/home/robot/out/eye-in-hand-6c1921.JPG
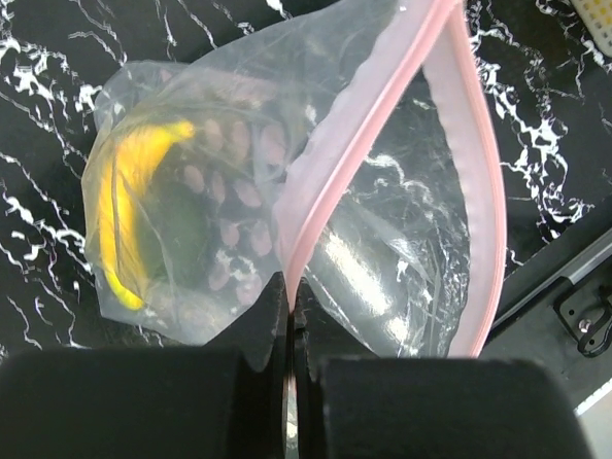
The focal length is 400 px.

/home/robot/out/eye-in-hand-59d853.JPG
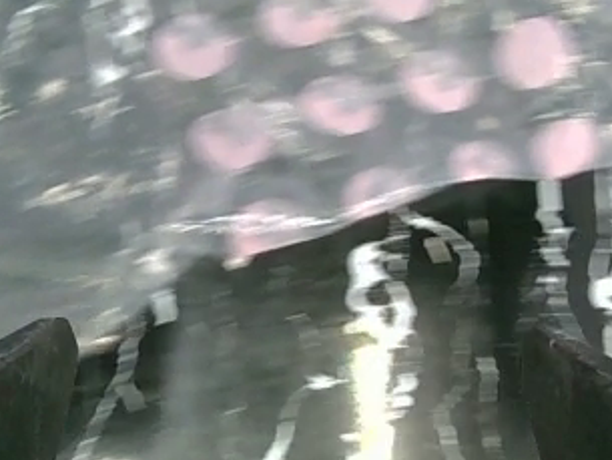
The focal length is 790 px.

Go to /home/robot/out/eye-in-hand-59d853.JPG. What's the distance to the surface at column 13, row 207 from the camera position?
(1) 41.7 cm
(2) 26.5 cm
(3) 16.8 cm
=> 2
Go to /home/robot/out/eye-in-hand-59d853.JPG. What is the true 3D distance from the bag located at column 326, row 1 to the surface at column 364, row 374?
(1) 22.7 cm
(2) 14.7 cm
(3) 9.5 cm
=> 2
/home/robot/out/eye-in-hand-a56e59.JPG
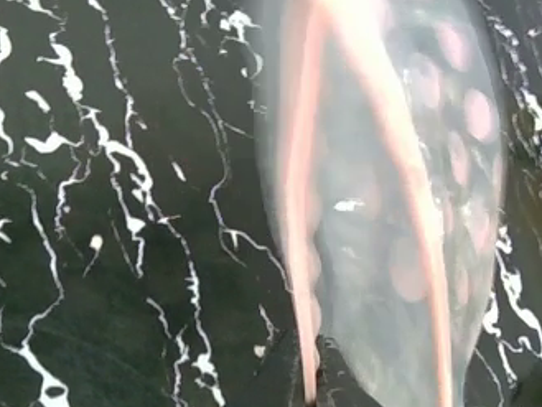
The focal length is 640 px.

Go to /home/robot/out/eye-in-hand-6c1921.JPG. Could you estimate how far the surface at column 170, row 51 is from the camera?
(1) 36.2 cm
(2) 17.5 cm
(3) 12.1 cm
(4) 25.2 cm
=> 1
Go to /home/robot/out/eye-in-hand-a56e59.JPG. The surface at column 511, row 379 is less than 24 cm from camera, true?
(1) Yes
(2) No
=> 2
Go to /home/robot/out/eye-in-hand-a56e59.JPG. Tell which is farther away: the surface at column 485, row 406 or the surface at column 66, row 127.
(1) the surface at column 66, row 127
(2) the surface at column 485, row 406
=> 2
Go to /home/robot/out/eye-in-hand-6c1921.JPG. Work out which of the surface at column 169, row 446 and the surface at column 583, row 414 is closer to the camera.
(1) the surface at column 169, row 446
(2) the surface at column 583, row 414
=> 1
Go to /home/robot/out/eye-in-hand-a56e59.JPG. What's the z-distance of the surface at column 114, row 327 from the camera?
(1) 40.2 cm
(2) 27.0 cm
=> 2
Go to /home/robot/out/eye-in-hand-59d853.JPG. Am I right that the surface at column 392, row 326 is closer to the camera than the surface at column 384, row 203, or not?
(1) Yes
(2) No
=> 2
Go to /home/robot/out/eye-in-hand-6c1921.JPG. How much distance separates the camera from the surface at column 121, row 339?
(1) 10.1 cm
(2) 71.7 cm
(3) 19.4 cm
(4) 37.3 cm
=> 4
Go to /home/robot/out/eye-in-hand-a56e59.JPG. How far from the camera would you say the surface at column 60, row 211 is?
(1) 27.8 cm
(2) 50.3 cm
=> 1
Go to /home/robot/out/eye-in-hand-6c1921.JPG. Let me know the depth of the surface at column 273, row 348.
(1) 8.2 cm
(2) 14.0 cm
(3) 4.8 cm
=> 1
